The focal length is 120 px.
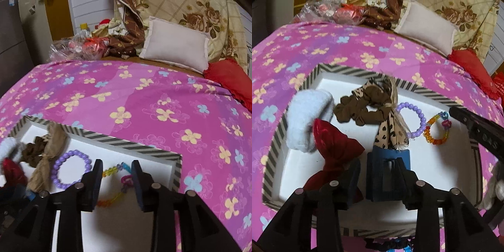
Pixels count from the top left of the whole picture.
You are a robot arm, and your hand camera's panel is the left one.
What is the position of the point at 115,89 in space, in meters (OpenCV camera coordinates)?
(-0.026, -0.096, 0.299)

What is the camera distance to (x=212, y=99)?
11.46 inches

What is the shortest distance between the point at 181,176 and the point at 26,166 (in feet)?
0.914

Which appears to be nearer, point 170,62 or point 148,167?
point 148,167

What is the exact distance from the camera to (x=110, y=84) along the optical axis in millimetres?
330

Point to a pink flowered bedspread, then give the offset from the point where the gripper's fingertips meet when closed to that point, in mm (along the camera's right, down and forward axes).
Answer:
(140,101), offset (43, -99, 134)

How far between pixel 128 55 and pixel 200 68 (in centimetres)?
42.2

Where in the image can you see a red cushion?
[237, 87]

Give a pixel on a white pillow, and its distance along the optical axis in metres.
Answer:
[175,48], 0.515 metres

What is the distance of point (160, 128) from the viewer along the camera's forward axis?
0.724 ft

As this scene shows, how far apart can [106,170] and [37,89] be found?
1.472 ft

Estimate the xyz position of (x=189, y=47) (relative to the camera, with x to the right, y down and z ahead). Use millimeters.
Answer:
(371, -451, 495)

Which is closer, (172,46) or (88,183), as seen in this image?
(88,183)

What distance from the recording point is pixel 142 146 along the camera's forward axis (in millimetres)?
153

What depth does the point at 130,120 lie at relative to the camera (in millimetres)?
234

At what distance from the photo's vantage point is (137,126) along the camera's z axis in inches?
8.87

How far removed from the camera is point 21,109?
0.288m

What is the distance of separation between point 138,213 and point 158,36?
80.7cm

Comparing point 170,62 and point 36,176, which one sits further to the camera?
point 170,62

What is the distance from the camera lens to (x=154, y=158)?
0.535 feet
